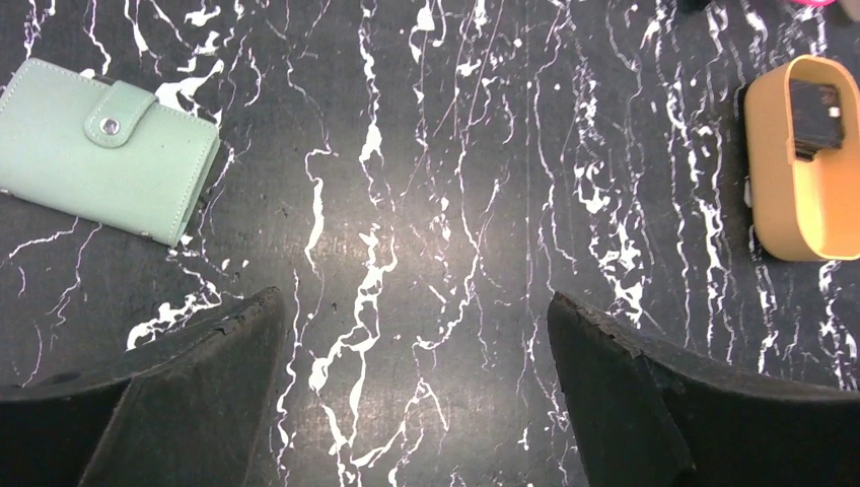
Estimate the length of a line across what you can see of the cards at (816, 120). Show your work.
True size ≈ 6.2 cm
Edge pixels: (812, 83), (819, 148)
Apparent size = √((819 − 812)² + (148 − 83)²) = 65 px
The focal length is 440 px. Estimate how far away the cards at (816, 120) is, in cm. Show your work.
Distance from the camera = focal length × true size / apparent size = 440 × 6.2 / 65 = 42.0 cm
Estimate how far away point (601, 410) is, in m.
0.105
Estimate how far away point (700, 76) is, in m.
0.418
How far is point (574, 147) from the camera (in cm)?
36.5
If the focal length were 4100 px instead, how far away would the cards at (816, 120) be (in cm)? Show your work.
Distance from the camera = focal length × true size / apparent size = 4100 × 6.2 / 65 = 391.1 cm
